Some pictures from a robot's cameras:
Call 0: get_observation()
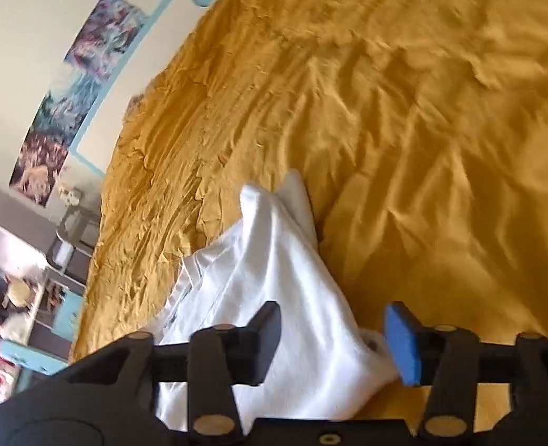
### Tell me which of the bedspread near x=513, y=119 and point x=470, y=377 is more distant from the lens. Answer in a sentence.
The bedspread near x=513, y=119 is more distant.

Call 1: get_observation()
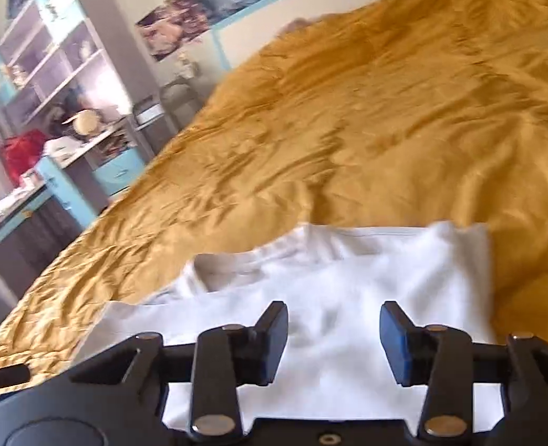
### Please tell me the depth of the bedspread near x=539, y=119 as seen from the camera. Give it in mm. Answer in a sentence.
It's about 403mm away.

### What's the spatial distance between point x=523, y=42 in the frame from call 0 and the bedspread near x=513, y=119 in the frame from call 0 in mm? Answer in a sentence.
It comes to 74mm.

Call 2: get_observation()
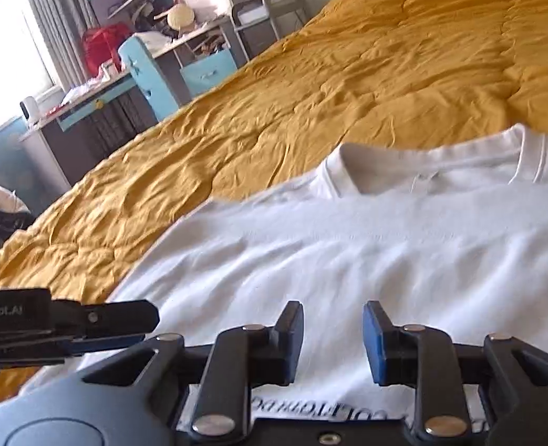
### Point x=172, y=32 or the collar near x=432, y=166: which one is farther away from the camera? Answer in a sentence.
Point x=172, y=32 sits farther back.

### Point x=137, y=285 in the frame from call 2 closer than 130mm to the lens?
no

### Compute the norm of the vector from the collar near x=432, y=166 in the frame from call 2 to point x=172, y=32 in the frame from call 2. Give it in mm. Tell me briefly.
About 2263mm, straight-line.

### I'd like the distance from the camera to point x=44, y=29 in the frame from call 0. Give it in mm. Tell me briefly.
About 1555mm from the camera.

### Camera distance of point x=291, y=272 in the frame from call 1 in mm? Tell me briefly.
Close to 408mm.

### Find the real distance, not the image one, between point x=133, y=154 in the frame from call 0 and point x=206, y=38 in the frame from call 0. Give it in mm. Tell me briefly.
Close to 543mm.

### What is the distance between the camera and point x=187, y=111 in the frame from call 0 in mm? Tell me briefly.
Roughly 1407mm.

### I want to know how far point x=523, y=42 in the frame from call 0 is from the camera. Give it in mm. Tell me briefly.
Approximately 204mm.

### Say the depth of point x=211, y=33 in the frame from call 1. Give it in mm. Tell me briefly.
1872mm or so.

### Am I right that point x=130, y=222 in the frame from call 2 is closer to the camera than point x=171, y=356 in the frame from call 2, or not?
no

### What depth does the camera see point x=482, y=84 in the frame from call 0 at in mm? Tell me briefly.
225mm from the camera.

